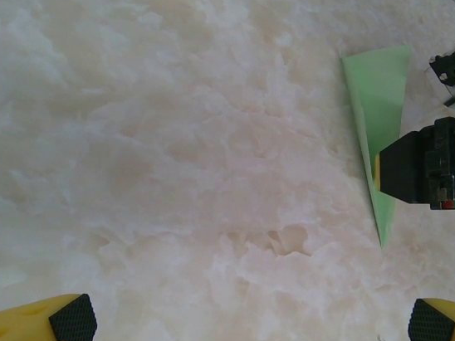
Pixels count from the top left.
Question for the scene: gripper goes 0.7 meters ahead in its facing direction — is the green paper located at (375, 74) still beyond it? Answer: No
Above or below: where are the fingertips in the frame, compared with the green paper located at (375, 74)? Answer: Below
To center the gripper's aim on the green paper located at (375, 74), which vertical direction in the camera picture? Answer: up
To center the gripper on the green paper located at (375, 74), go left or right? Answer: right
